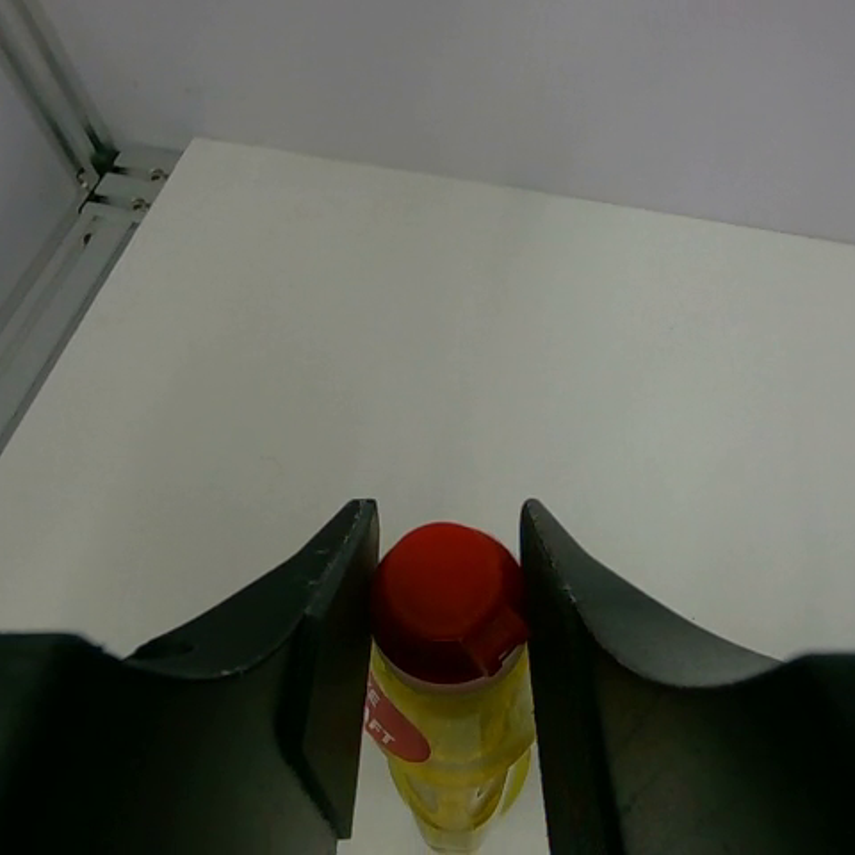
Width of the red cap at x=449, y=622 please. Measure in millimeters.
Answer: 27 mm
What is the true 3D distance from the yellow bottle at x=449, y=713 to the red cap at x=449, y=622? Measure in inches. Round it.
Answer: 1 in
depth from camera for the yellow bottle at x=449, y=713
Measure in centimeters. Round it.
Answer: 13 cm
